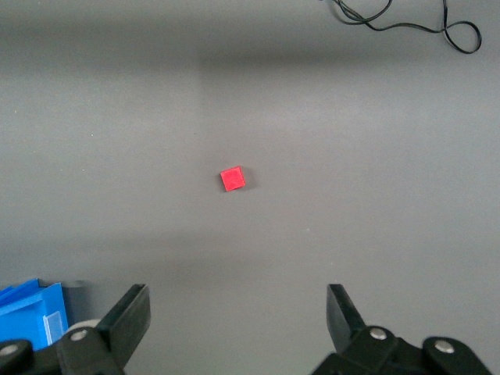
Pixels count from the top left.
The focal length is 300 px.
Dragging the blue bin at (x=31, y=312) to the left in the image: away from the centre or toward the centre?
Away from the centre
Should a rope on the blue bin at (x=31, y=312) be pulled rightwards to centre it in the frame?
Yes
